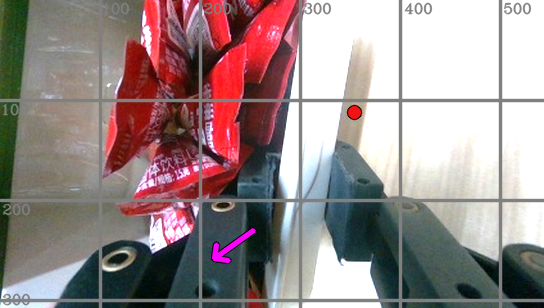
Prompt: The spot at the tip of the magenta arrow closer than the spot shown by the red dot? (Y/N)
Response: Y.

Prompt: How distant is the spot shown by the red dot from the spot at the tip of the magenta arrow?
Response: ~10.5 centimeters.

